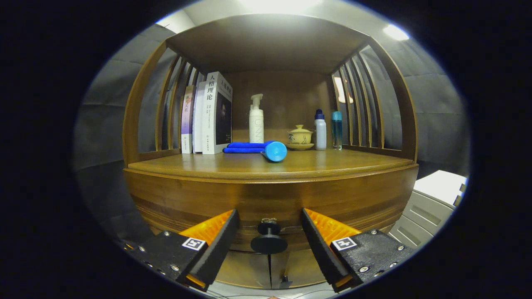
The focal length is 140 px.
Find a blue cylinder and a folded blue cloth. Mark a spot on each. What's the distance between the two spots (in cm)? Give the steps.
Blue cylinder: at (275, 151), depth: about 21.3 cm
Folded blue cloth: at (245, 145), depth: about 35.3 cm
Offset across the image: about 7.6 cm
Depth offset = 35.3 - 21.3 = 14.0 cm
Total distance = sqrt(offset across the image^2 + depth offset^2) = sqrt(7.6^2 + 14.0^2) = 15.9 cm
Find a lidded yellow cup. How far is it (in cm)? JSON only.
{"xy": [300, 137], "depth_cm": 38.0}
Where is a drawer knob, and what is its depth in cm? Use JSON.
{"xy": [269, 239], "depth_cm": 10.5}
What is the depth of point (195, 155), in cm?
30.6
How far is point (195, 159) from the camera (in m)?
0.238
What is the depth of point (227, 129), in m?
0.430
